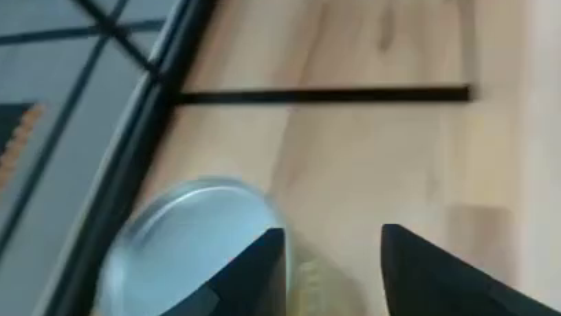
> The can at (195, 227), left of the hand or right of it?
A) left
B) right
A)
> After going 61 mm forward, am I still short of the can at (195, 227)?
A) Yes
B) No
B)
